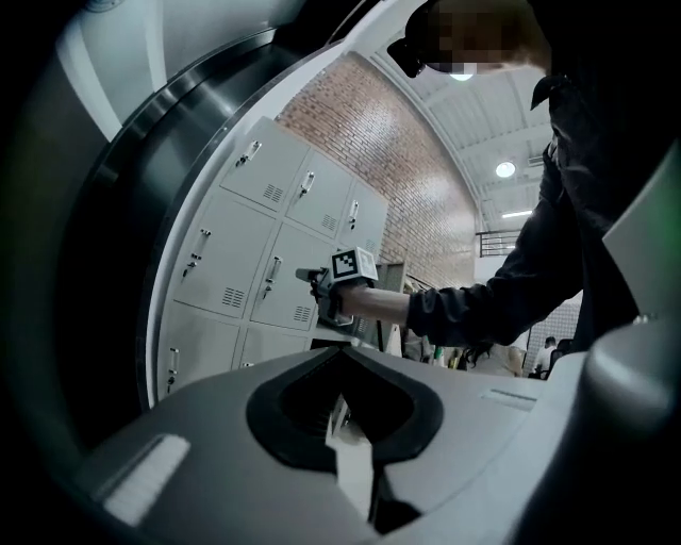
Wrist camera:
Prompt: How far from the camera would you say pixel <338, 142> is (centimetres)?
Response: 131.9 centimetres.

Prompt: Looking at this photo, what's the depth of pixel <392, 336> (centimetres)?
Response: 65.2 centimetres.

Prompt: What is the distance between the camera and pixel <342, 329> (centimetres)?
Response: 92.0 centimetres.

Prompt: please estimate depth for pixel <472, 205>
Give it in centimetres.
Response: 434.0 centimetres.

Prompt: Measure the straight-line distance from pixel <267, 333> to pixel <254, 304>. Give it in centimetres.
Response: 13.2 centimetres.

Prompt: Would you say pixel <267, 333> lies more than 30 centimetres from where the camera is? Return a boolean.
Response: True

